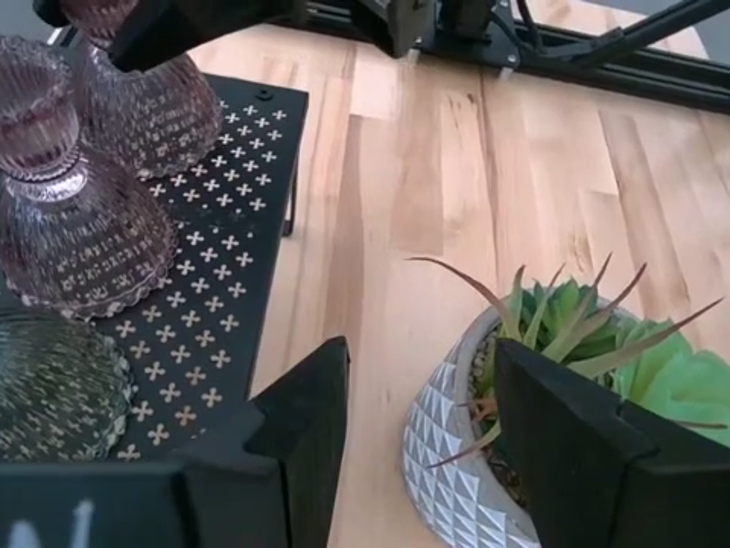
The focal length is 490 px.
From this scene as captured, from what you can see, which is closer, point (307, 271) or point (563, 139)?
point (307, 271)

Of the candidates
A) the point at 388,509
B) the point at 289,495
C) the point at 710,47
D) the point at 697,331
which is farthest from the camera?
the point at 710,47

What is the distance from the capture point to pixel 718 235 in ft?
1.579

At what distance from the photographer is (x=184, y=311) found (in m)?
0.209

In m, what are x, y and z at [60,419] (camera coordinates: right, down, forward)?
(-0.098, 0.047, 0.159)

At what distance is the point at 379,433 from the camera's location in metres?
0.331

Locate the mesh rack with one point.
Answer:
(218, 289)

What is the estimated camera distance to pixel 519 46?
54.7 centimetres

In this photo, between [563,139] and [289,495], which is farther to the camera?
[563,139]

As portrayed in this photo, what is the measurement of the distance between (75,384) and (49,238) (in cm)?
5.4

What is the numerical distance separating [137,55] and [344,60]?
373mm

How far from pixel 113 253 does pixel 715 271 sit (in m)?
0.506

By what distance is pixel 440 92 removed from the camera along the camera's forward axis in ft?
1.711

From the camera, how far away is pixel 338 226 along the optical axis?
0.413 m

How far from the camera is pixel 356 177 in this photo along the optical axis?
44.4cm

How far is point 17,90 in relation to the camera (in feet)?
0.481

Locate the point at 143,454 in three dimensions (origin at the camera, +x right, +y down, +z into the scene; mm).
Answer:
(-80, 65, 179)

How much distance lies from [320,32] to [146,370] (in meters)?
0.459
